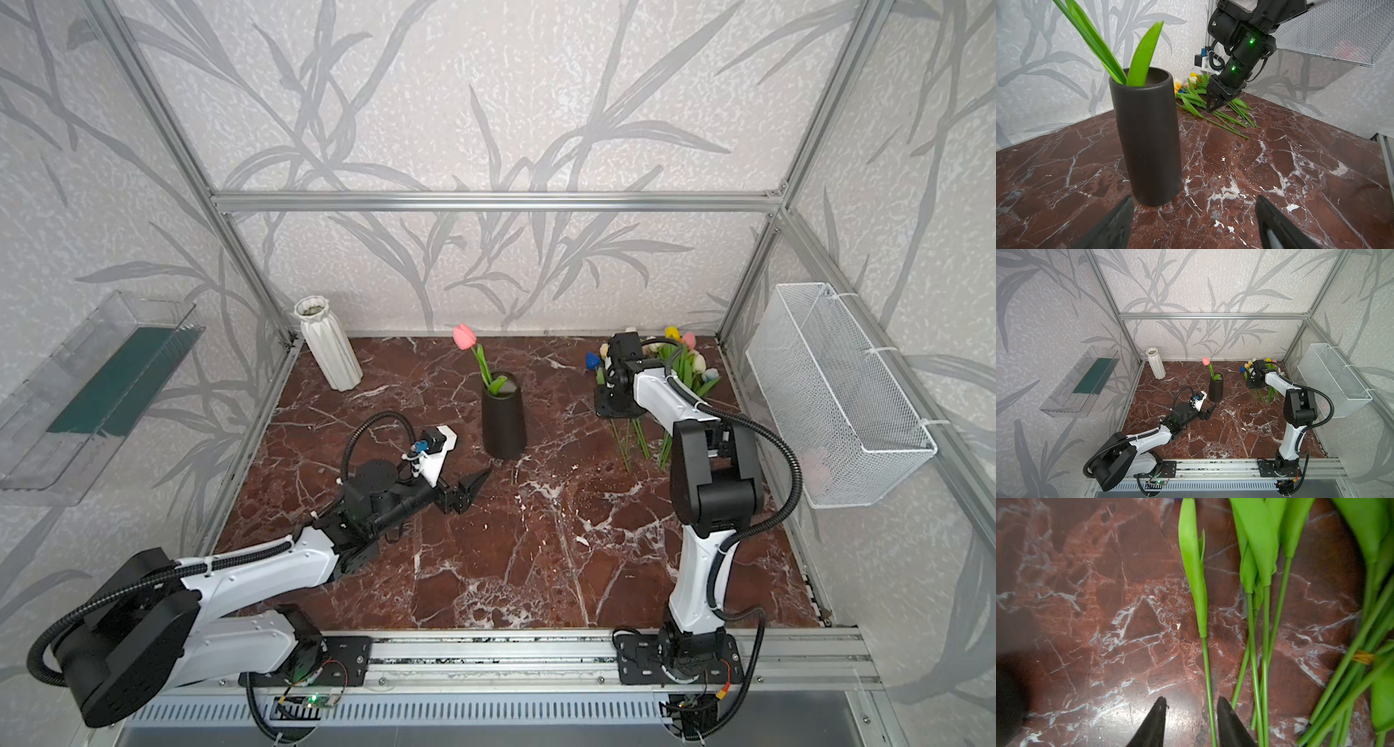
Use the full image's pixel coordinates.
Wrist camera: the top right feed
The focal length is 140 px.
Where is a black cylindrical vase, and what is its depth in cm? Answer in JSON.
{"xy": [1146, 140], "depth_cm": 17.4}
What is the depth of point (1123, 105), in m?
0.153
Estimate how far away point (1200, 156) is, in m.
0.355
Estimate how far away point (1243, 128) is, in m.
0.454
